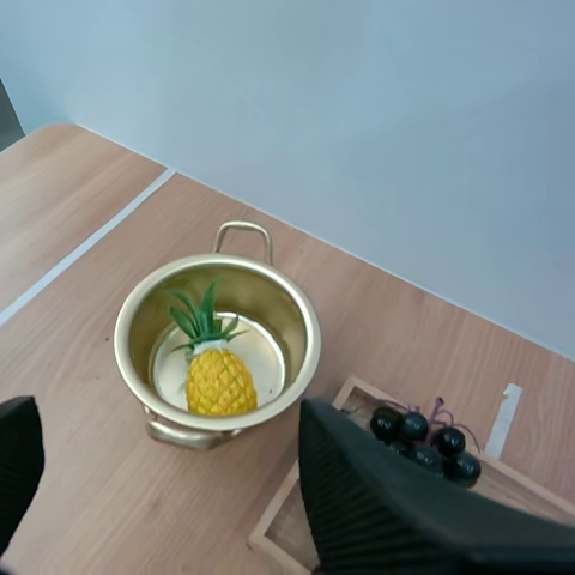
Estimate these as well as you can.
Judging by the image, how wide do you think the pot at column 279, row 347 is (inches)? 6.4 inches.
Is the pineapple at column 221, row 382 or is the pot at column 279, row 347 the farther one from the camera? The pot.
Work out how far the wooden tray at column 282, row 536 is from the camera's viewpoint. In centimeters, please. 34.3 centimeters.
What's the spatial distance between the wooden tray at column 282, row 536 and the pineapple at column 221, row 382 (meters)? 0.121 meters.
